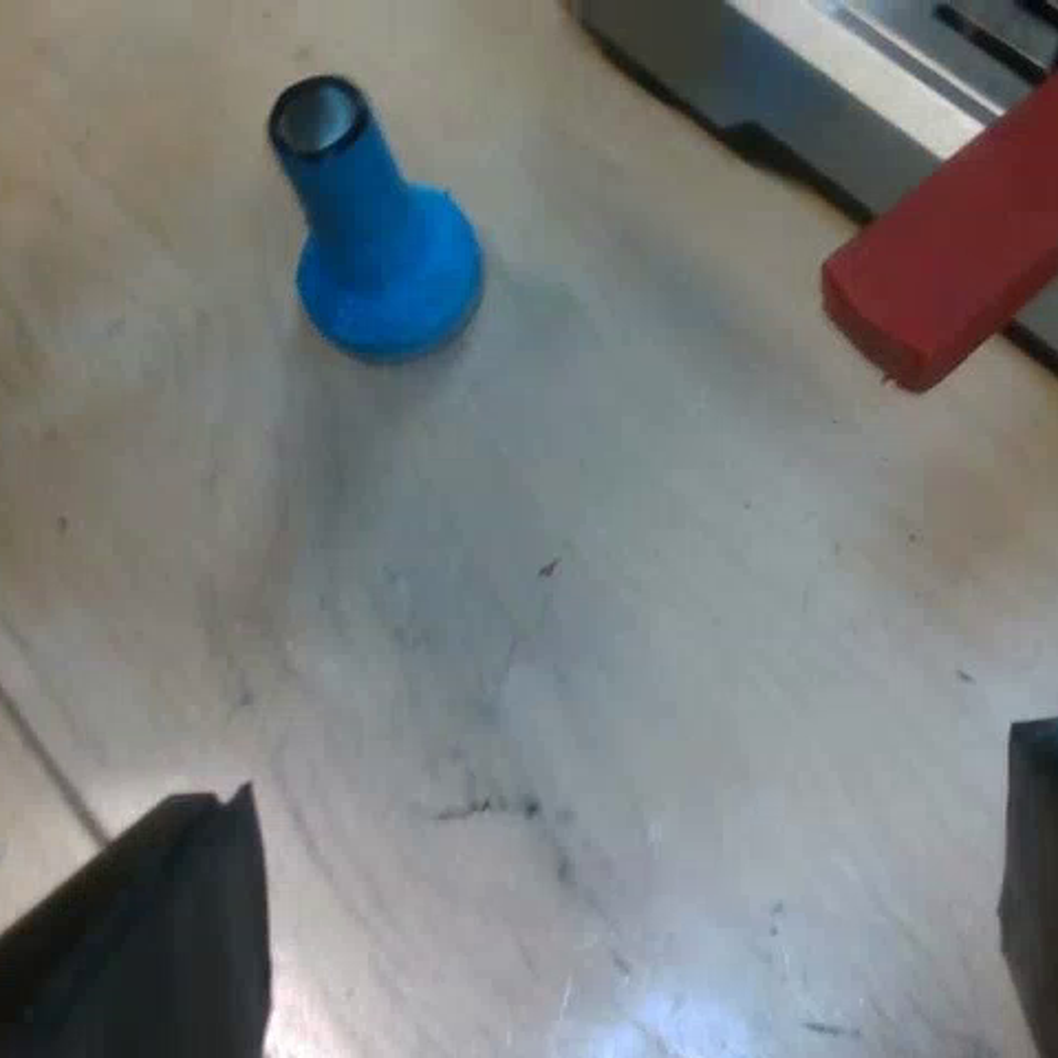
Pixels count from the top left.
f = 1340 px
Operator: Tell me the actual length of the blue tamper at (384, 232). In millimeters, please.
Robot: Maybe 72mm.
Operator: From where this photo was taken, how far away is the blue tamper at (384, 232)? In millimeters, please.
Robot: Looks like 340mm.
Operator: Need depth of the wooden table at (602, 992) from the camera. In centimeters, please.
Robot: Somewhere near 30.1cm.
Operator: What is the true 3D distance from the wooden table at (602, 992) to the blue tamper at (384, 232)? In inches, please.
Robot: Best guess: 7.5in.
